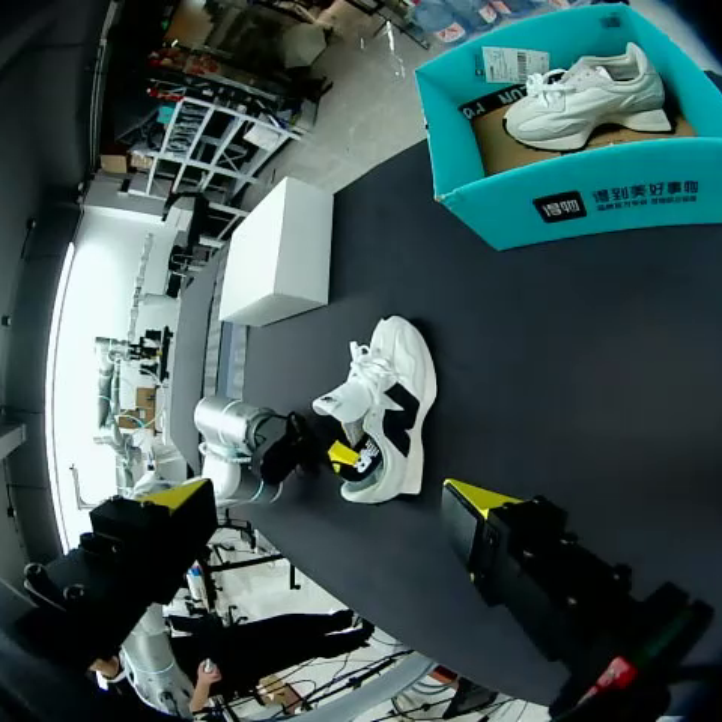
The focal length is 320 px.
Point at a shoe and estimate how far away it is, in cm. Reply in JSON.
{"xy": [382, 405], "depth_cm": 43.8}
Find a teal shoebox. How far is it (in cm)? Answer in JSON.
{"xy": [536, 214], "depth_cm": 26.9}
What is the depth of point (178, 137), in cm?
260.9
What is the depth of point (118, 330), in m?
3.858
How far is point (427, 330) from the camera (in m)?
0.483
